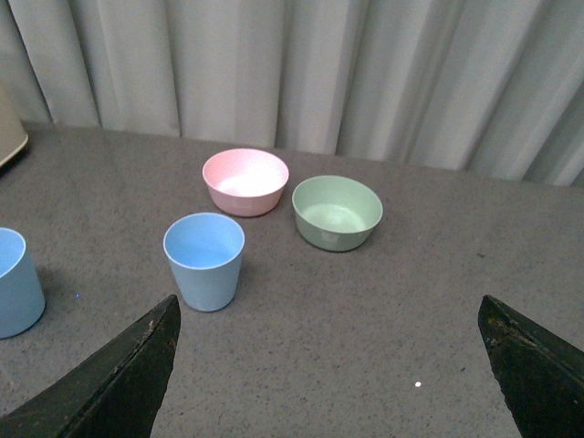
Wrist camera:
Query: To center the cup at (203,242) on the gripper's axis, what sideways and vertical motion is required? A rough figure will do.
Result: 103 mm to the left, then 141 mm down.
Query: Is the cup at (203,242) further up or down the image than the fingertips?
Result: Up.
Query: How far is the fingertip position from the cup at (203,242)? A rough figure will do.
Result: Roughly 304 mm.
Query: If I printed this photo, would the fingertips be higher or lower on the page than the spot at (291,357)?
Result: Higher.
